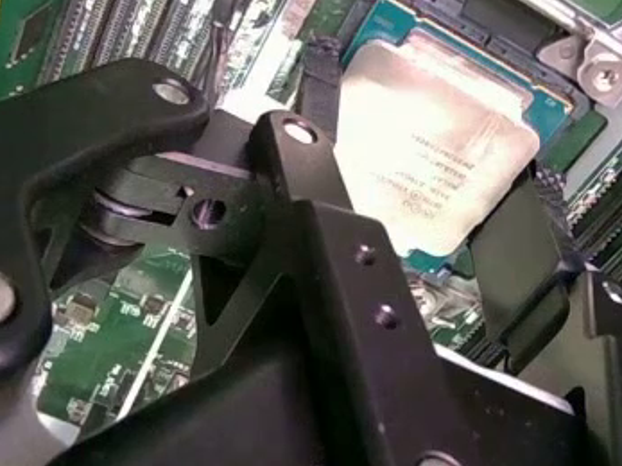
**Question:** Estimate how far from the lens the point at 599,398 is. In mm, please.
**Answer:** 88 millimetres.

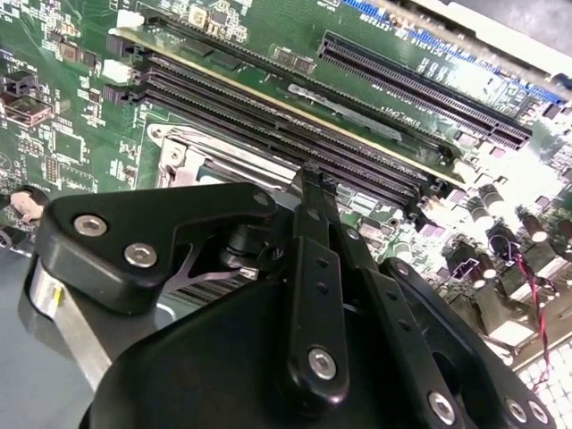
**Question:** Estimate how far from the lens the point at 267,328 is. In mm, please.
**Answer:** 73 millimetres.

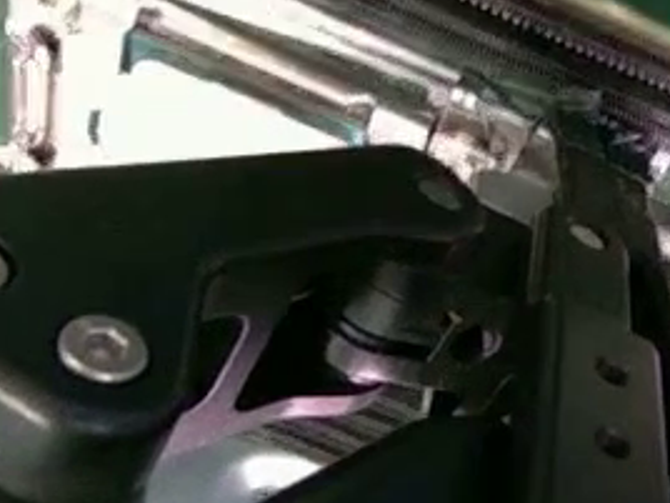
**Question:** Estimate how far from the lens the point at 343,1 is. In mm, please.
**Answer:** 147 millimetres.

